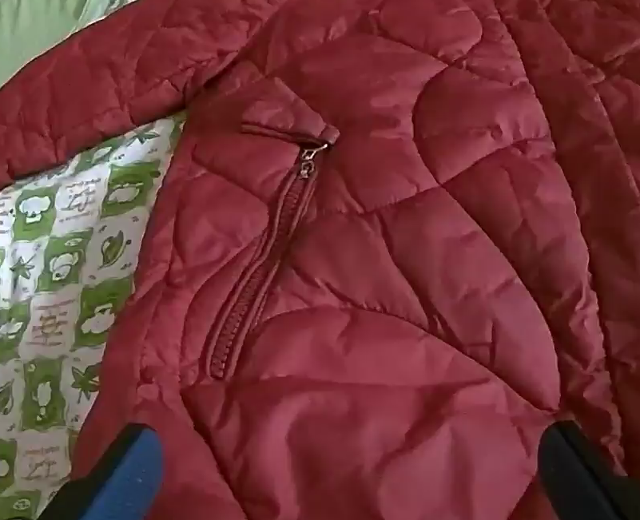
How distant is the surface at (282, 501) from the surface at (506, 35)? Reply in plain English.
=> It's about 347 mm.
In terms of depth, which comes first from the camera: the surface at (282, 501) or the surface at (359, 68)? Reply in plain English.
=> Closer: the surface at (282, 501)
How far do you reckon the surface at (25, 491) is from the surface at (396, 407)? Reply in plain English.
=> Roughly 217 mm in a straight line.
